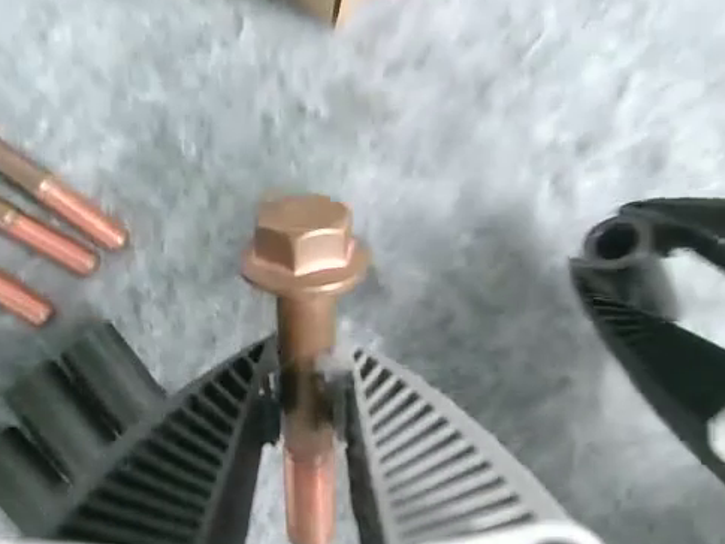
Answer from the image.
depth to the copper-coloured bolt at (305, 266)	10 cm
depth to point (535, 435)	22 cm
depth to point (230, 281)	22 cm
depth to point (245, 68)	23 cm
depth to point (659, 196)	24 cm
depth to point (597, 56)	24 cm
